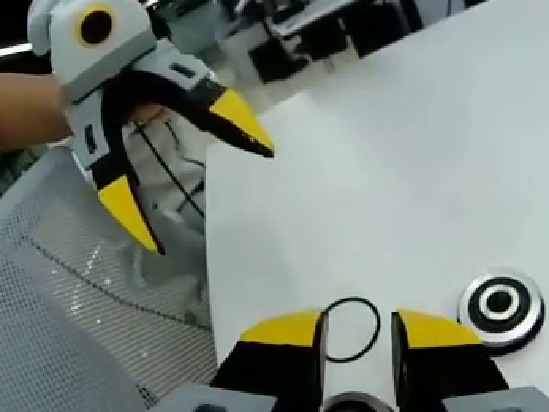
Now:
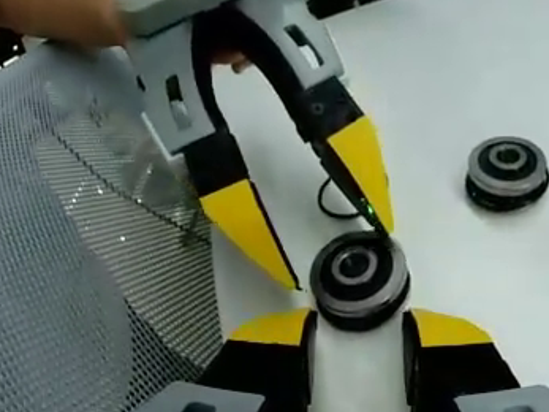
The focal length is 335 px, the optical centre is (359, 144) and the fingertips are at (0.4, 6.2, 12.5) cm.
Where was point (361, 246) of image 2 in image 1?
[352, 410]
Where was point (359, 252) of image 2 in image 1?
out of view
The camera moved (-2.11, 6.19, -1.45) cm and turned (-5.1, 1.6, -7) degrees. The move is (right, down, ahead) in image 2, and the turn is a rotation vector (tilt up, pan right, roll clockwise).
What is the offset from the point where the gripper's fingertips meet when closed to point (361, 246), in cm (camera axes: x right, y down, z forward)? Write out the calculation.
Same point in image 1: (352, 410)
Lens distortion: too large to triangulate
Depth by eye ≈ 13.8 cm
Right of the camera = (x − centre x) × depth / focal length = (361 − 359) × 13.8 / 335 = 0.1 cm
Down from the camera = (y − centre y) × depth / focal length = (246 − 144) × 13.8 / 335 = 4.2 cm
From the fingertips = (right, down, depth) − fingertips = (0.1, 4.2, 13.8) − (0.4, 6.2, 12.5) = (-0.3, -2.0, 1.3) cm
Between the fingers? no
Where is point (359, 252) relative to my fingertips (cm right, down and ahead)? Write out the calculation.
Same point in image 1: out of view, so can't triangulate
Depth by eye ≈ 13.5 cm
Right of the camera = (x − centre x) × depth / focal length = (359 − 359) × 13.5 / 335 = 0.0 cm
Down from the camera = (y − centre y) × depth / focal length = (252 − 144) × 13.5 / 335 = 4.4 cm
From the fingertips = (right, down, depth) − fingertips = (0.0, 4.4, 13.5) − (0.4, 6.2, 12.5) = (-0.4, -1.8, 1.0) cm
Between the fingers? maybe
